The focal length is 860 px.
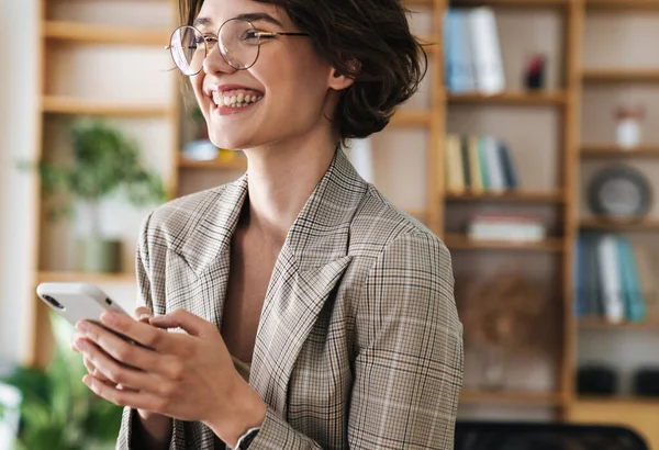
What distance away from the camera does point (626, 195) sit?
430cm

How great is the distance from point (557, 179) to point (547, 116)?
1.06 ft

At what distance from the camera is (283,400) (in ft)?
3.45

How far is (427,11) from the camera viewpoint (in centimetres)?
431

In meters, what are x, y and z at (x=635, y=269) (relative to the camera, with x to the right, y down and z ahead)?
(1.49, 0.22, 4.18)

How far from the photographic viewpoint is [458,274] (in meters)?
4.37

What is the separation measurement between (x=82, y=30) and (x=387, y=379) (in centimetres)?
342

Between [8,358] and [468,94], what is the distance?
261cm

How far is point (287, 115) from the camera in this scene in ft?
3.55

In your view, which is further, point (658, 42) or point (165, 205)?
point (658, 42)

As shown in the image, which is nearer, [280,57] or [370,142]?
[280,57]

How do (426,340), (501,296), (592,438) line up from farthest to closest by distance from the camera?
(501,296)
(592,438)
(426,340)

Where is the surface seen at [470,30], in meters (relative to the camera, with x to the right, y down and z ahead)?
(0.68, -0.93, 4.11)

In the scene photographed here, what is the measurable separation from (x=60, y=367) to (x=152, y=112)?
1279 mm

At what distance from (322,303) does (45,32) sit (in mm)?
3419

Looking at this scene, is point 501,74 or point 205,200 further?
point 501,74

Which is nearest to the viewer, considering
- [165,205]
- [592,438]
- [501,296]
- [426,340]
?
[426,340]

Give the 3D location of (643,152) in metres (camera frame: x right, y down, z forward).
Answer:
(1.54, -0.36, 4.20)

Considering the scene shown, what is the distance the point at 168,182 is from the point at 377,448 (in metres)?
3.17

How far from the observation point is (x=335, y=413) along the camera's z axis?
1048mm

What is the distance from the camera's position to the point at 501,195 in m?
4.17

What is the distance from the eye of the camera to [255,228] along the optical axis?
122 centimetres

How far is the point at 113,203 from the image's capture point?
4.26 m
